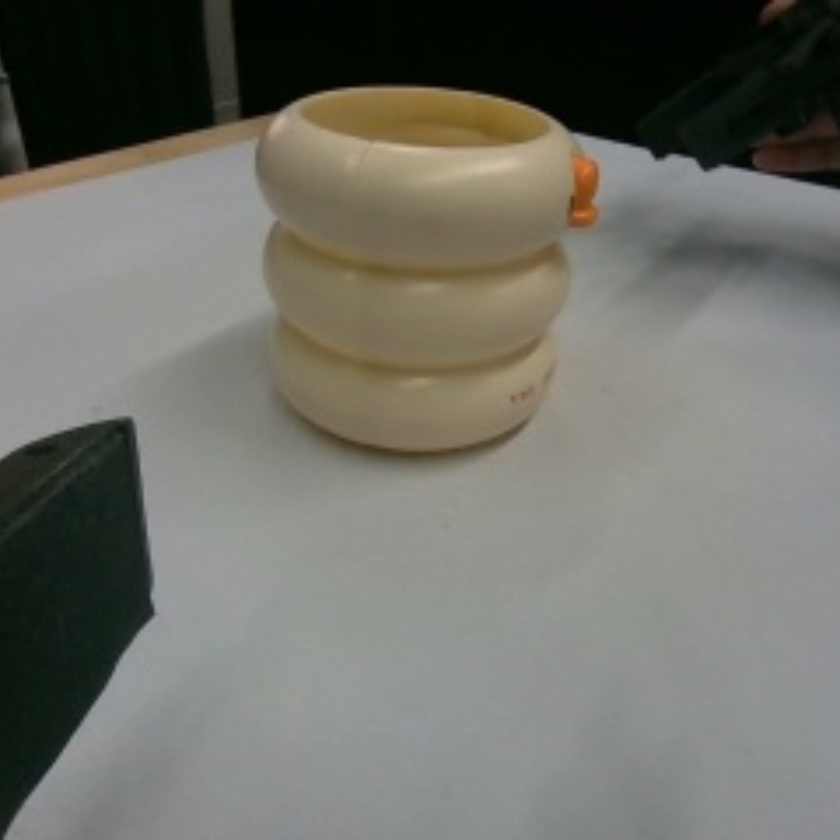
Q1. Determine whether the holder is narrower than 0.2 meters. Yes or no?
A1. yes

